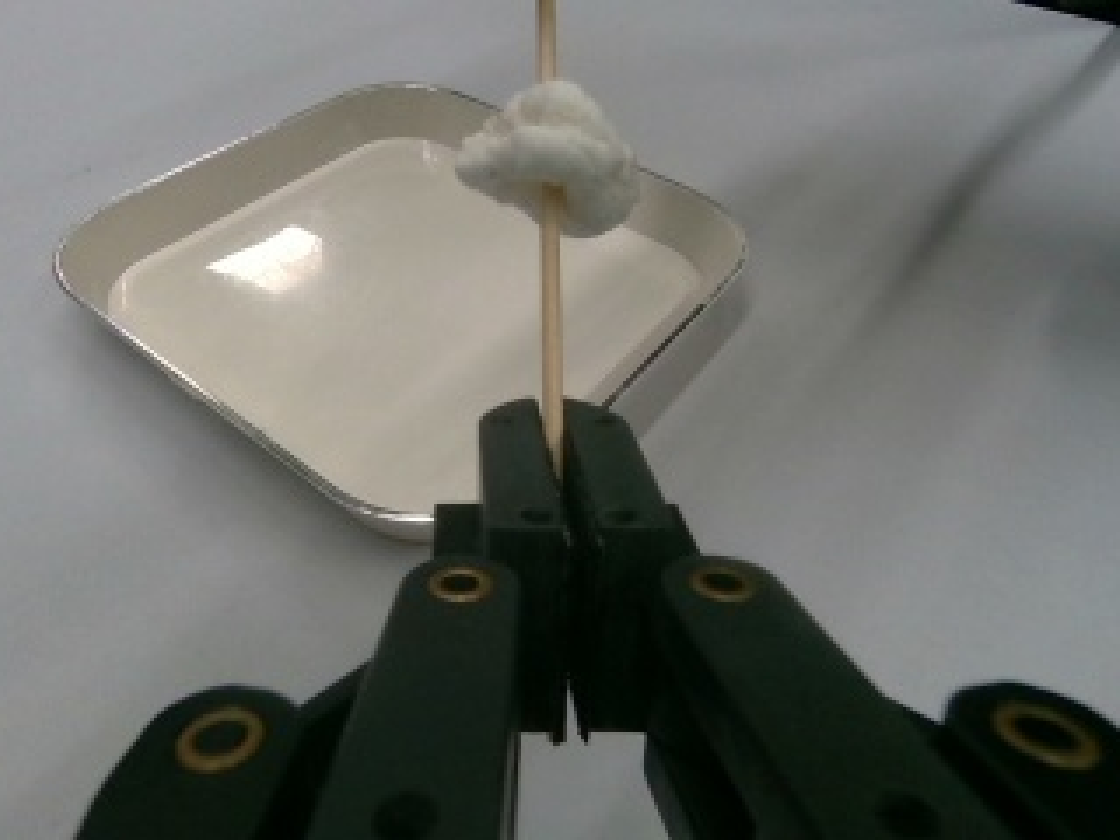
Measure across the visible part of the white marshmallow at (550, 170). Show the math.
Actual size ≈ 2.1 cm
Edges: (530, 211), (586, 98)
Size in pixels = √((586 − 530)² + (211 − 98)²) = 126 px
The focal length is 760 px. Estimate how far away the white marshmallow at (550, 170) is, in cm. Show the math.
Distance from the camera = focal length × actual size ÷ size in pixels = 760 × 2.1 ÷ 126 = 12.7 cm
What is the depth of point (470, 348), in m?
0.205
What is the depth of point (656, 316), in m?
0.217
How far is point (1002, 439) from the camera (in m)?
0.192
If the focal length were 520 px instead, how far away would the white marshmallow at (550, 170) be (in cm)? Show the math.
Distance from the camera = focal length × actual size ÷ size in pixels = 520 × 2.1 ÷ 126 = 8.7 cm
